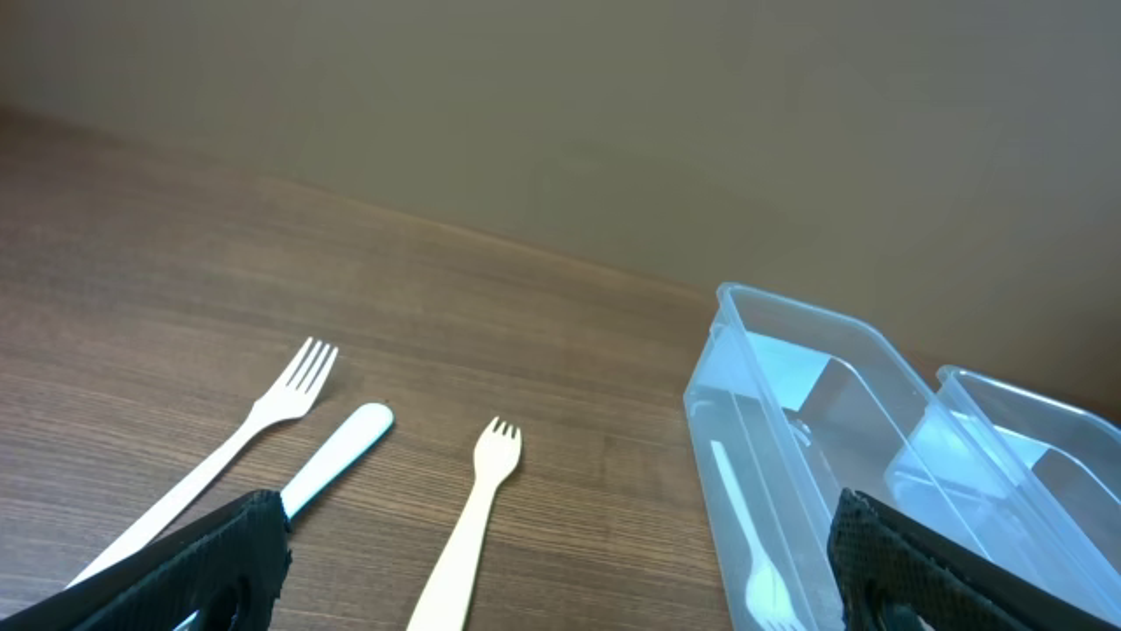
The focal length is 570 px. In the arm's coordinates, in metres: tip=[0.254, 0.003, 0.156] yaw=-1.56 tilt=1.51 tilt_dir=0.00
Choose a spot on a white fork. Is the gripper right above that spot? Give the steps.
White fork: pixel (286, 402)
Where the gripper would land: below the picture
Offset right in the picture ≈ -0.116 m
Offset up in the picture ≈ 0.194 m
Picture right, in the arm's axes = (cos(yaw), sin(yaw)) = (cos(-1.56), sin(-1.56)) = (0.011, -1.000)
Picture up, in the arm's axes = (-sin(yaw), cos(yaw)) = (1.000, 0.011)
Move = offset right · picture right + offset up · picture up = -0.116 · (0.011, -1.000) + 0.194 · (1.000, 0.011) = (0.193, 0.118) m
New position = tip + move = (0.254, 0.003) + (0.193, 0.118) = (0.447, 0.121) m
Distance to move = √(0.193² + 0.118²) = 0.226 m
Lined up (within 0.02 m)? 0.226 ≥ 0.02, so no
